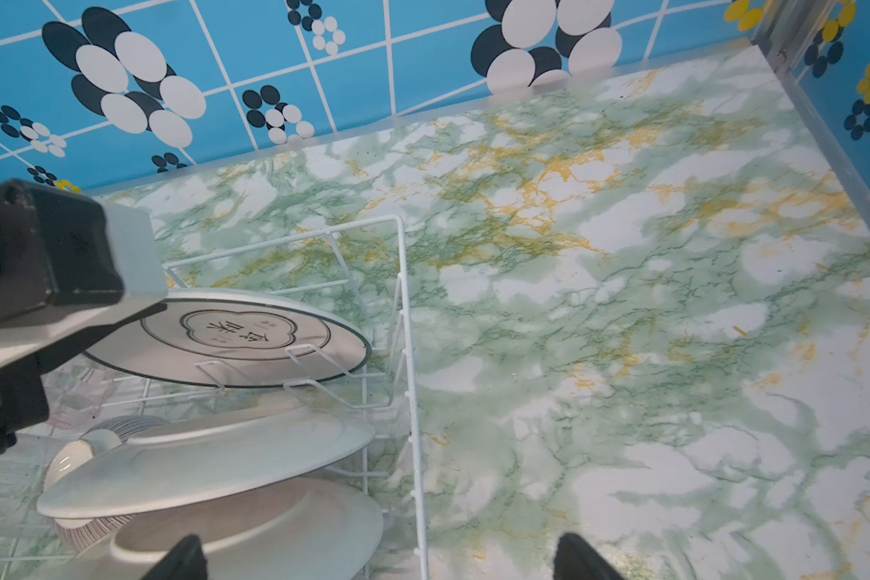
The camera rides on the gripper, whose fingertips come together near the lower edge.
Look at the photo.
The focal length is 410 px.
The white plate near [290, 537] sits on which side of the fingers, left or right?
Left
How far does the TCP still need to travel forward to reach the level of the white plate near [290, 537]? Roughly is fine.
8 centimeters
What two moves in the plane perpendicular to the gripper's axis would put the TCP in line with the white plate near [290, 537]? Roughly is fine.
4 centimeters to the left and 10 centimeters down
